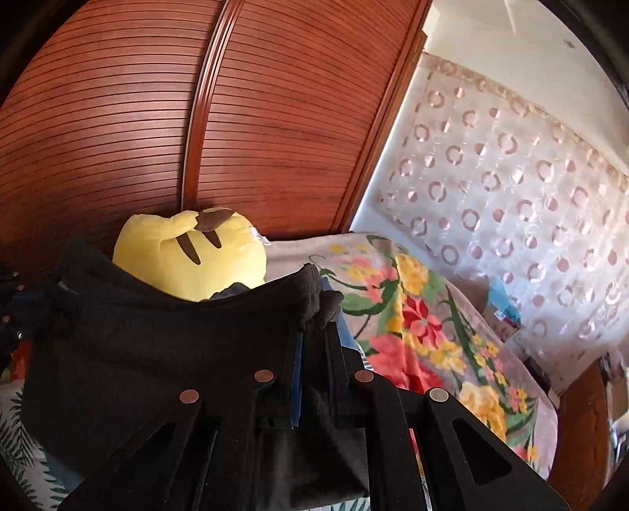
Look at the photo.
Along the camera's viewing axis, the spot at (469,246) is 1.45 meters out.
In this image, the depth of the black pants @ (157,346) is roughly 0.14 meters.
The floral blanket @ (425,334) and the black pants @ (157,346) are 0.80 meters apart.
